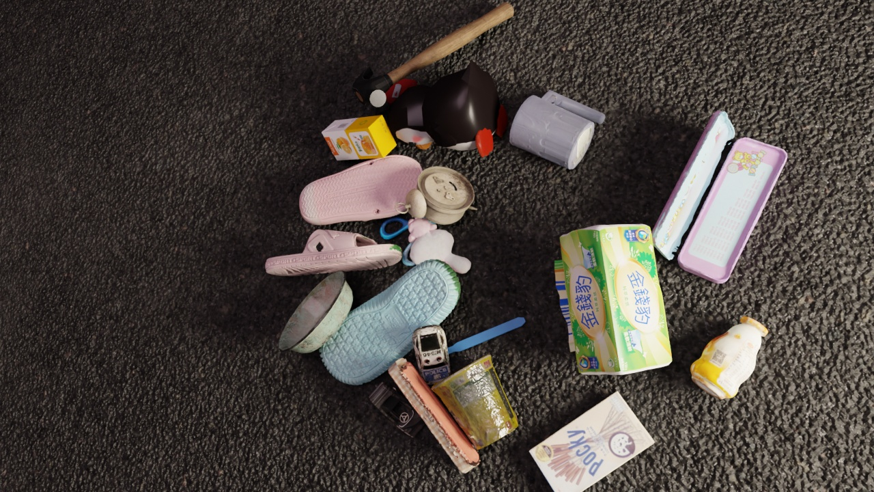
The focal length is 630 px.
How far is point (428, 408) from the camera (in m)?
0.871
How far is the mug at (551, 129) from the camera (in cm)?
97.8
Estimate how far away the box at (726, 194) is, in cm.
87.6
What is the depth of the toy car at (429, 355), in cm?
92.1
